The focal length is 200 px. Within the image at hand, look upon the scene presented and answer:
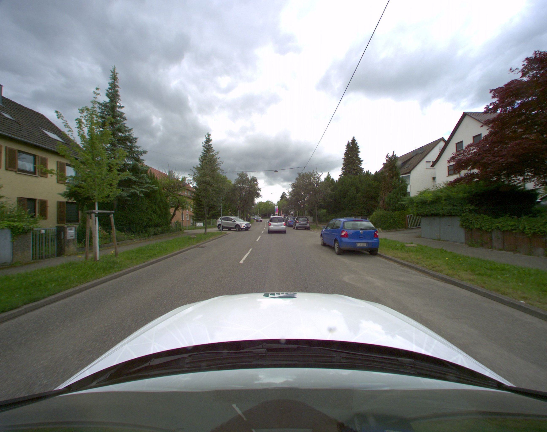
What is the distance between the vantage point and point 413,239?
11002 millimetres

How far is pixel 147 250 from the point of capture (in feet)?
29.7

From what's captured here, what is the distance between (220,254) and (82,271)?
4119 mm

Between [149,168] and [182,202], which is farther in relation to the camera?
[182,202]

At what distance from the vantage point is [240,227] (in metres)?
23.4

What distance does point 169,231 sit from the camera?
18083mm

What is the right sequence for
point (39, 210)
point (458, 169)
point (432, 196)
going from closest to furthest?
1. point (458, 169)
2. point (432, 196)
3. point (39, 210)

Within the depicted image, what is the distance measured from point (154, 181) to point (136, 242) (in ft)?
15.3

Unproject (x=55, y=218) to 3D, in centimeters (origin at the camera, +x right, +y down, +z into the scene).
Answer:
(-1550, 26, 1431)

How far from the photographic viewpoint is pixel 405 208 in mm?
16620

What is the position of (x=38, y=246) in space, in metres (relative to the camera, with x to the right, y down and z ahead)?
(-9.03, 1.18, 7.74)

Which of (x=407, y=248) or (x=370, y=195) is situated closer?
(x=407, y=248)

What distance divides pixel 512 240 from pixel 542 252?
0.93 meters

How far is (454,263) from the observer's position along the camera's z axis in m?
5.83

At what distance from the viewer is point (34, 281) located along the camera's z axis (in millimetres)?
4614

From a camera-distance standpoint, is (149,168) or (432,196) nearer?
(432,196)

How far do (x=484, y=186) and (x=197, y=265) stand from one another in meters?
12.7

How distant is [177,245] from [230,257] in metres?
4.23

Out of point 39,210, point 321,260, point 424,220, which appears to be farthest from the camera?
point 39,210

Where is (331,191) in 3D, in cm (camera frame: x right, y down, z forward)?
(758, -324, 2850)

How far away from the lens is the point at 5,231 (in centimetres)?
668

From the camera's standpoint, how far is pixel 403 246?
855 cm

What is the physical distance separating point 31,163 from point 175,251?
1319 cm
